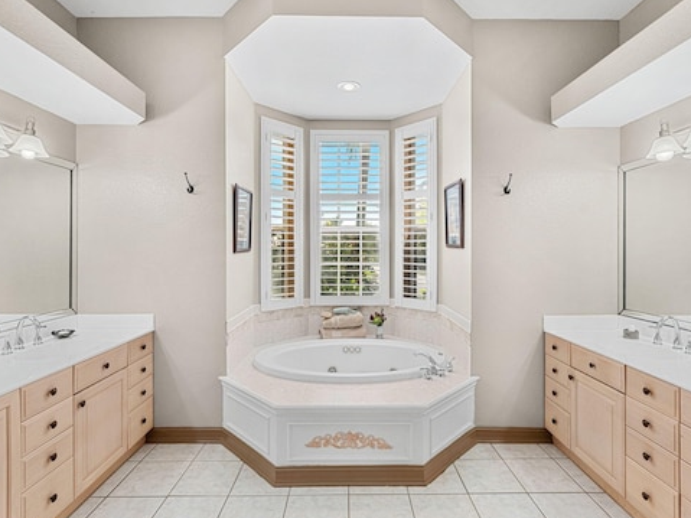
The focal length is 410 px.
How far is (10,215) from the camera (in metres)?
2.39

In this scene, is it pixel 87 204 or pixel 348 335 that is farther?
pixel 348 335

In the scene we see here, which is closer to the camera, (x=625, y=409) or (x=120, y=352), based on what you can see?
(x=625, y=409)

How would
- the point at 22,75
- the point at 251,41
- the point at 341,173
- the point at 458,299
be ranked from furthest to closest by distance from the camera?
1. the point at 341,173
2. the point at 458,299
3. the point at 251,41
4. the point at 22,75

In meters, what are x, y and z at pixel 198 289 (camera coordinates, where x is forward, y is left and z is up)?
(2.94, 1.04, -0.21)

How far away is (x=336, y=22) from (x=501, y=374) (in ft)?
8.32

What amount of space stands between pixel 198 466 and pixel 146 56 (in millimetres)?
2786

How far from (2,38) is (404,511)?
2.90 meters

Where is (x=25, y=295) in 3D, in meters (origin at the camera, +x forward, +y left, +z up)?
(2.48, 1.90, -0.21)

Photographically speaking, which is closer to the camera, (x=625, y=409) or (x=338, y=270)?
(x=625, y=409)

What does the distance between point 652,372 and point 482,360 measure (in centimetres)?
113

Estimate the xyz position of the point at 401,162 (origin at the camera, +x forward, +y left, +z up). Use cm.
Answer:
(378, -52, 89)

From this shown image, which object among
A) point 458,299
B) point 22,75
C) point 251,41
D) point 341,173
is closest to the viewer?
point 22,75

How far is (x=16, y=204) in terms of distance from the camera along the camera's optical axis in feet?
7.96

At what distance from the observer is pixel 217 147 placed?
2.91m

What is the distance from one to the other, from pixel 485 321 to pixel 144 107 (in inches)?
111

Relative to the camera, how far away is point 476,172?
2.91m

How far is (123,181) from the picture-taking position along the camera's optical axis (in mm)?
2904

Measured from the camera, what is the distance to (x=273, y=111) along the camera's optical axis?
3607 millimetres

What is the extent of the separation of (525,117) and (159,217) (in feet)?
8.82

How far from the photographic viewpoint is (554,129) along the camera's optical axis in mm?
2891

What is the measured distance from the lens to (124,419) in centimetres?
262

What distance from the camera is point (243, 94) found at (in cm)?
320
